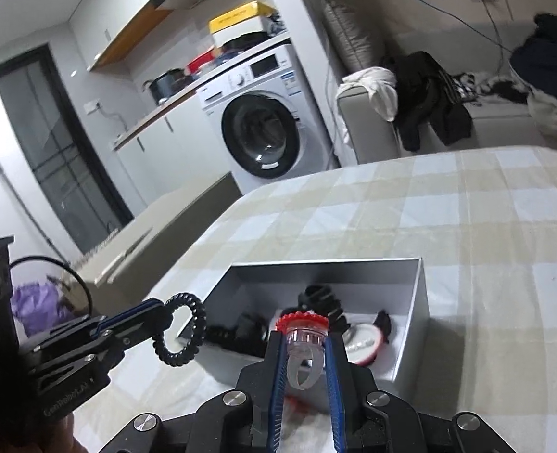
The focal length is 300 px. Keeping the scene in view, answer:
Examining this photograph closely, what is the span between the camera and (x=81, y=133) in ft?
6.519

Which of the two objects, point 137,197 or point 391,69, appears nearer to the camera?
point 391,69

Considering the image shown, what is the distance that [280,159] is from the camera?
1.475 m

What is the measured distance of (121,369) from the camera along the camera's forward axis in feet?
1.067

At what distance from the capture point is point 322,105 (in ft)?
4.357

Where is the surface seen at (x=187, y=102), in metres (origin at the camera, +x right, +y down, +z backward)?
(-0.569, -0.774, -1.672)

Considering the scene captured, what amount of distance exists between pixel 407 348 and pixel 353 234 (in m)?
0.235

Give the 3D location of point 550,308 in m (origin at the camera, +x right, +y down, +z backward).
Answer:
(0.215, 0.058, -0.154)

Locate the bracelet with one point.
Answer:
(183, 331)

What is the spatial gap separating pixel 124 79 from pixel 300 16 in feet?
6.532

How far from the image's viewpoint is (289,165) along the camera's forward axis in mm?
1476

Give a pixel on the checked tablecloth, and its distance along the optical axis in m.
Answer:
(515, 315), 0.170 m

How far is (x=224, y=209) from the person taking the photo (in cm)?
74.5

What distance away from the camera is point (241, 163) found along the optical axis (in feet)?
5.334

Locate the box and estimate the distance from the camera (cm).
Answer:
(414, 310), 15.7 cm

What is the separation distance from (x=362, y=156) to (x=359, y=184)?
0.731 m

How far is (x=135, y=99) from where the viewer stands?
238.6cm

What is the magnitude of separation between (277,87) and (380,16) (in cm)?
79.2

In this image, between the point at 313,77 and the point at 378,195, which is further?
the point at 313,77

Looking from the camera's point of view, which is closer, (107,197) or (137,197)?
(107,197)
